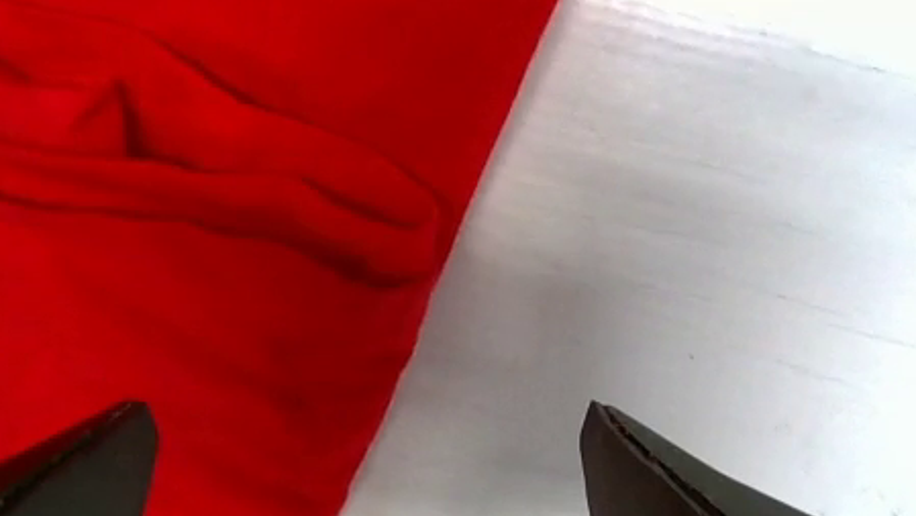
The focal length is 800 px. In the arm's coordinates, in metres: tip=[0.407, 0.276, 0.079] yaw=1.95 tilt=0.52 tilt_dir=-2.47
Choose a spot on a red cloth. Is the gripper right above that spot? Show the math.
Red cloth: pixel (88, 151)
Spot straight below the gripper: (412, 316)
Error right in the image ≈ -0.078 m
Error up in the image ≈ 0.040 m
Image right, in the arm's axes = (cos(yaw), sin(yaw)) = (cos(1.95), sin(1.95)) = (-0.370, 0.929)
Image up, in the arm's axes = (-sin(yaw), cos(yaw)) = (-0.929, -0.370)
Move = error right × image right + error up × image up = -0.078 × (-0.370, 0.929) + 0.040 × (-0.929, -0.370) = (-0.008, -0.087) m
Target = tip + move = (0.407, 0.276) + (-0.008, -0.087) = (0.399, 0.189) m
Distance to move = √((-0.008)² + (-0.087)²) = 0.087 m
Lined up (within 0.02 m)? 0.087 ≥ 0.02, so no
